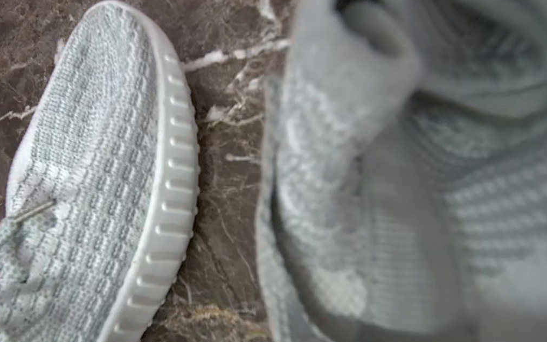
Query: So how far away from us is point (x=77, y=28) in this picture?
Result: about 159 millimeters
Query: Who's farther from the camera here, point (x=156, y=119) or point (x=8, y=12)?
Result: point (x=8, y=12)
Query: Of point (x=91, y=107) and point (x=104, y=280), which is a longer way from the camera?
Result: point (x=91, y=107)
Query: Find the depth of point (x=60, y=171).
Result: about 133 millimeters
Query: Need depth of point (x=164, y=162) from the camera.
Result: about 126 millimeters
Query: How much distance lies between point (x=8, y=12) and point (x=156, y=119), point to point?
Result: about 209 millimeters
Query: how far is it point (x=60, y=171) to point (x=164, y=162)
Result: about 47 millimeters
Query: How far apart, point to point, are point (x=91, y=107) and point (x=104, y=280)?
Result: about 67 millimeters
